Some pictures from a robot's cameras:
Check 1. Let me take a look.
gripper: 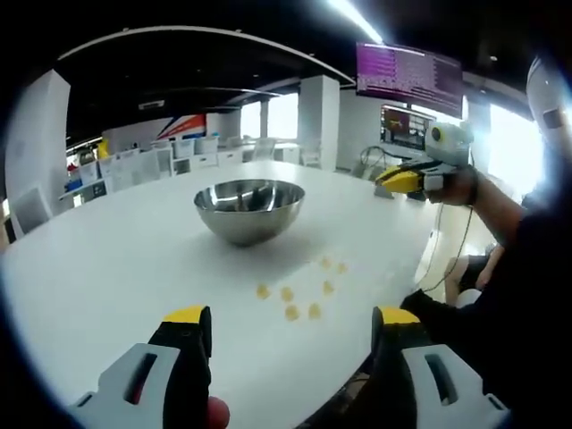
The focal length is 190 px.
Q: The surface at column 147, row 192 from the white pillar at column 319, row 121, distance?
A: about 414.7 cm
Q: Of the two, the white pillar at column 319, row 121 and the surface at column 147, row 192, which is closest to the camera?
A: the surface at column 147, row 192
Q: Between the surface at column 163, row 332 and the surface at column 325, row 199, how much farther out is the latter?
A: about 50.9 cm
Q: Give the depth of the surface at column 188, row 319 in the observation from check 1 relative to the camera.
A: about 8.1 cm
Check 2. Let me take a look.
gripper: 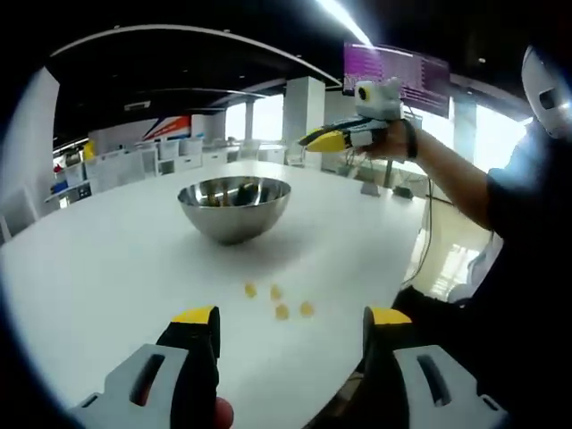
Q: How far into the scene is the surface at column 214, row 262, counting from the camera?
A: about 26.5 cm
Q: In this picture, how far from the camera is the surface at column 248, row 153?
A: about 266.4 cm
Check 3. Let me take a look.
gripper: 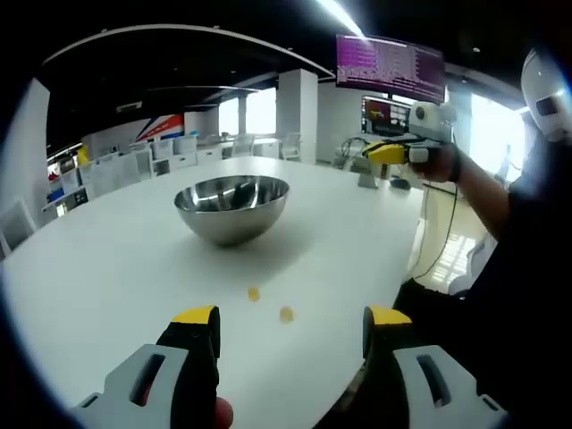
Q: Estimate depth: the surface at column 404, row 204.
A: about 51.7 cm
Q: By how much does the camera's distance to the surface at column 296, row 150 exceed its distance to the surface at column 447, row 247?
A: about 206.5 cm
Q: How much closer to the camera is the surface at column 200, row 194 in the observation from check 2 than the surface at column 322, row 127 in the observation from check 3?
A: 439.5 cm
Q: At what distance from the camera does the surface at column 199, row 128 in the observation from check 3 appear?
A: about 603.3 cm
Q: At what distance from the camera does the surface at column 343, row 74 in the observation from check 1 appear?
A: about 349.2 cm
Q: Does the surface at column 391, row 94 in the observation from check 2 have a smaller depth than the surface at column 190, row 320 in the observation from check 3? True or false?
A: false
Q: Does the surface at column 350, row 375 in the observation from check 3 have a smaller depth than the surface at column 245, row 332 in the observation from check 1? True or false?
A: true
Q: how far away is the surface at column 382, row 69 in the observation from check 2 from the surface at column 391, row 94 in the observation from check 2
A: about 78.7 cm
